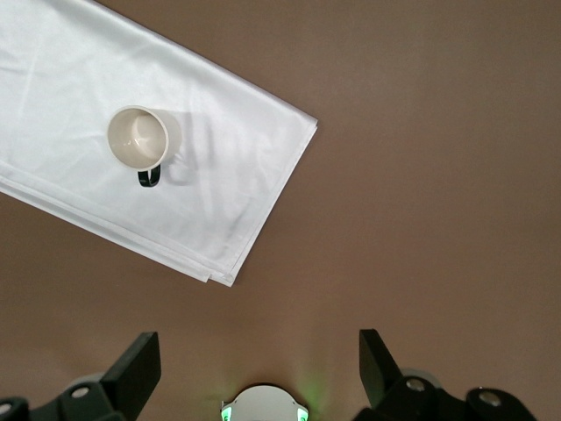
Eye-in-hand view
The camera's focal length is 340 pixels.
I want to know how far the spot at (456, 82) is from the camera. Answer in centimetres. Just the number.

46.5

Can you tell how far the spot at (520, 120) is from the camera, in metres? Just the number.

0.478

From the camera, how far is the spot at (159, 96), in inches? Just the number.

18.5

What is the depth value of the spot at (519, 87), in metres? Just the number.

0.466

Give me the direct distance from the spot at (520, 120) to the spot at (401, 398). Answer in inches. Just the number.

20.5

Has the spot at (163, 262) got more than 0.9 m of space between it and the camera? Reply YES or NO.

NO

